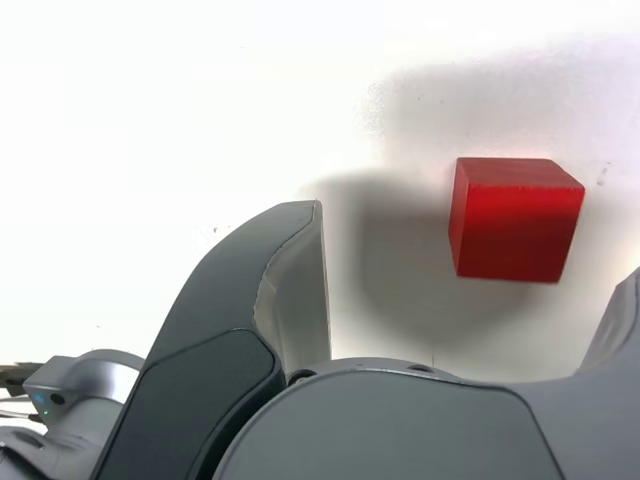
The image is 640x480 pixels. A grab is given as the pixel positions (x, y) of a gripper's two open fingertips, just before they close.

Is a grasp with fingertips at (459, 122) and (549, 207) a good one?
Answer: No

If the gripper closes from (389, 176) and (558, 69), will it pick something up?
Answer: No

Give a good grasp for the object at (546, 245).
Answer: [[414, 208], [589, 205]]

